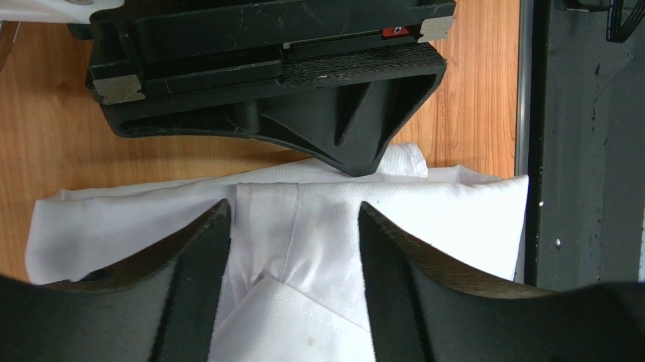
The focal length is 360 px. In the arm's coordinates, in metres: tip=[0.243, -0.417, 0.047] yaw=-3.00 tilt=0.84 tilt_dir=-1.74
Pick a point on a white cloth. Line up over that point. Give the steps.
White cloth: at (292, 313)
Going straight down, the gripper lands at: (284, 205)
Offset right in the picture ≈ 0.001 m
Offset up in the picture ≈ -0.047 m
Picture right, in the arm's axes = (cos(yaw), sin(yaw)) = (cos(-3.00), sin(-3.00)) = (-0.990, -0.141)
Picture up, in the arm's axes = (-sin(yaw), cos(yaw)) = (0.141, -0.990)
Move = offset right × picture right + offset up × picture up = 0.001 × (-0.990, -0.141) + (-0.047) × (0.141, -0.990) = (-0.008, 0.046) m
New position = tip + move = (0.243, -0.417) + (-0.008, 0.046) = (0.235, -0.371) m
Distance to move = √((-0.008)² + 0.046²) = 0.047 m
Lined up to begin with (within 0.02 m)? 0.047 ≥ 0.02, so no
